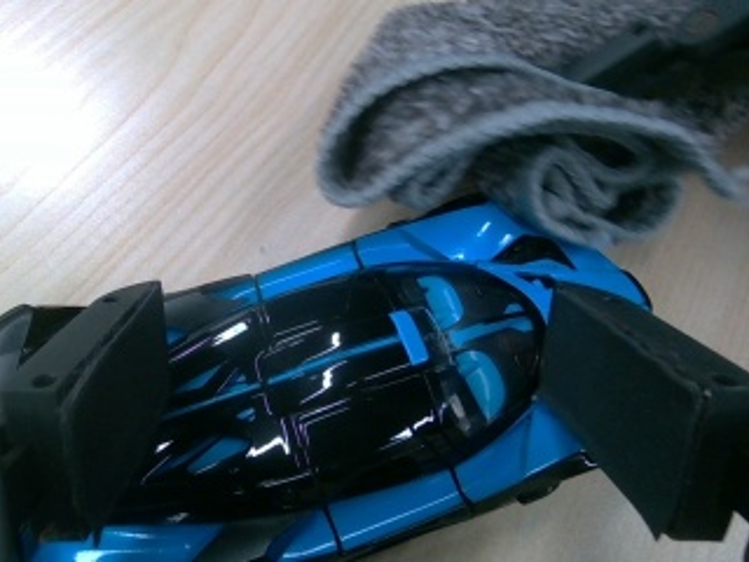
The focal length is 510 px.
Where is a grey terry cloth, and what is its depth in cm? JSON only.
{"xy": [459, 115], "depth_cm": 10.2}
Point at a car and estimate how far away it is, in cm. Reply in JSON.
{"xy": [359, 427], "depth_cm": 9.3}
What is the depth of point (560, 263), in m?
0.119
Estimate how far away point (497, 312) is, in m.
0.110
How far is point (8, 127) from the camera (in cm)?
18.0
